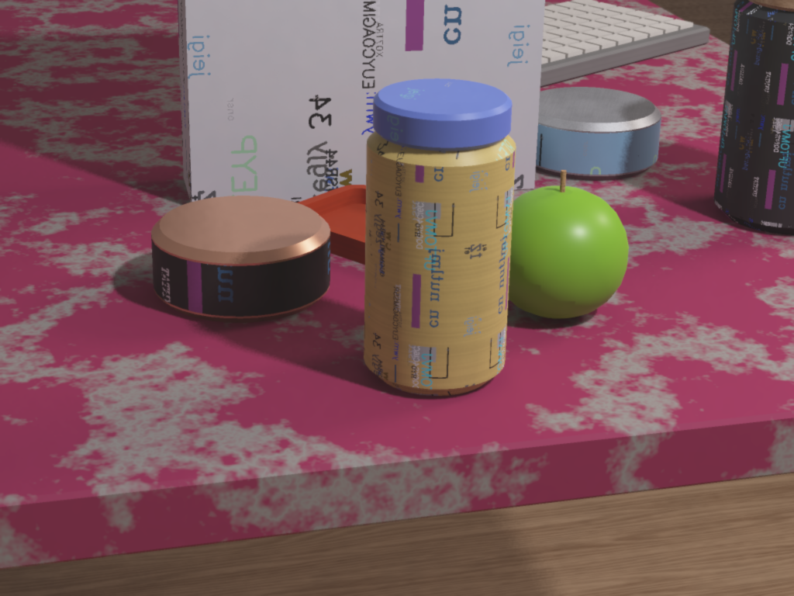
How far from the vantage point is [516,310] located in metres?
0.752

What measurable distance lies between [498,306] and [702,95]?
0.495 metres

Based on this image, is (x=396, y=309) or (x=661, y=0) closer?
(x=396, y=309)

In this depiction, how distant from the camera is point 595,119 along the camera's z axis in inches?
36.30

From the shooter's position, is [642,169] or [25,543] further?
[642,169]

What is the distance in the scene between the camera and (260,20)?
0.840 metres

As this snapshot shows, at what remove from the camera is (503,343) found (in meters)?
0.675

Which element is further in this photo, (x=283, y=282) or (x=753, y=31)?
(x=753, y=31)

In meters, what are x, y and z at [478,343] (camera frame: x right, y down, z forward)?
(0.034, 0.019, 0.658)

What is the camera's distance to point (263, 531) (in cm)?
61.5

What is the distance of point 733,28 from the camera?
840mm

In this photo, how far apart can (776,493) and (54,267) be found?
47.68 inches

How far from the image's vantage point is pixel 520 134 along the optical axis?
0.897 meters

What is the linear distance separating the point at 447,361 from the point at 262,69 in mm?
262

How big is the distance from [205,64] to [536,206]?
0.222m

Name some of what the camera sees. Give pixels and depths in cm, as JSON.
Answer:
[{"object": "jar", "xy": [438, 234], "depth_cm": 63.3}]

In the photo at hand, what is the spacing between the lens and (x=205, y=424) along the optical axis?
2.101ft

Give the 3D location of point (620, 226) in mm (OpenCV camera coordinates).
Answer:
(103, -33, 729)
